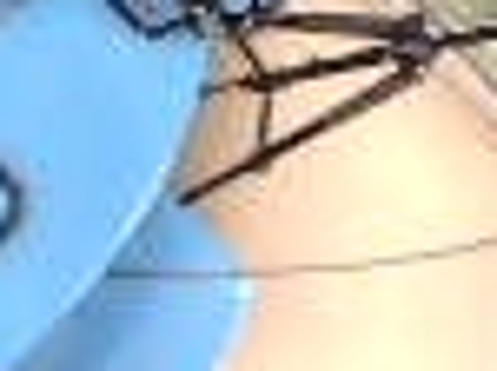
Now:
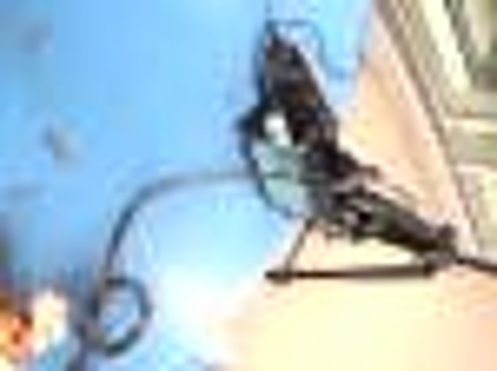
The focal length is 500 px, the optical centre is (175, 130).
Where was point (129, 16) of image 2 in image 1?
out of view
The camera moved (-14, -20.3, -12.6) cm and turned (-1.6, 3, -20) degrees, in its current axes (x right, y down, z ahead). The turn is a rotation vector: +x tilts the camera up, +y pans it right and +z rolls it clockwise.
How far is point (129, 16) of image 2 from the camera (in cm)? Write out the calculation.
In image 1: out of view, so can't triangulate
Depth by eye ≈ 44.2 cm
